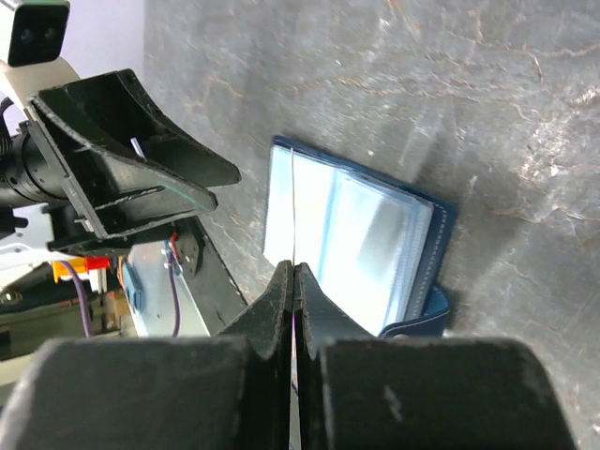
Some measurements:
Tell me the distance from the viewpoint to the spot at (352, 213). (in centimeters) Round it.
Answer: 22
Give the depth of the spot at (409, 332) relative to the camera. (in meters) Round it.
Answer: 0.17
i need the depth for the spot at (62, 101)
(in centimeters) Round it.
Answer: 22
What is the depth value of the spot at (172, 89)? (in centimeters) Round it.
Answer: 49
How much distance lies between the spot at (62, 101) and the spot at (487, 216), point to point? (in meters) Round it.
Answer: 0.25
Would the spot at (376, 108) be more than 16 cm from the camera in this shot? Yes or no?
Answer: Yes.
